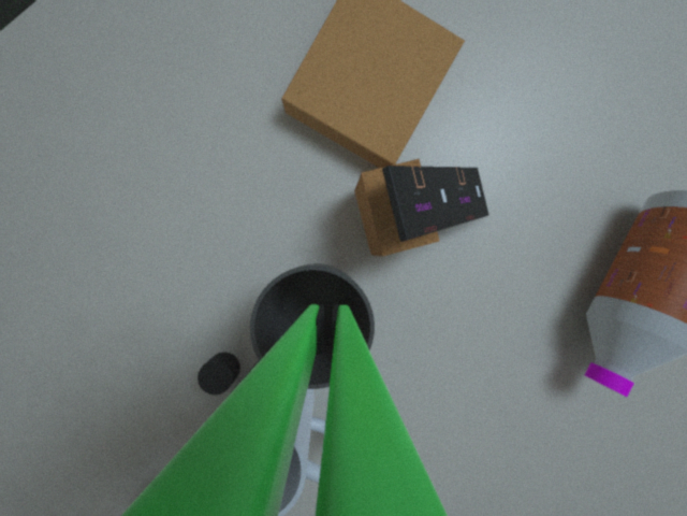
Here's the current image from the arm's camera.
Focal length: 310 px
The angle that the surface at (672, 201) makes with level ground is 74°.
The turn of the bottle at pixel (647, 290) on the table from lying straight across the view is 62°.
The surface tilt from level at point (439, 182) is 43°.
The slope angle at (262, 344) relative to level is 89°.
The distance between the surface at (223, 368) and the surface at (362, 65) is 10.9 in.
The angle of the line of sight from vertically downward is 3°.
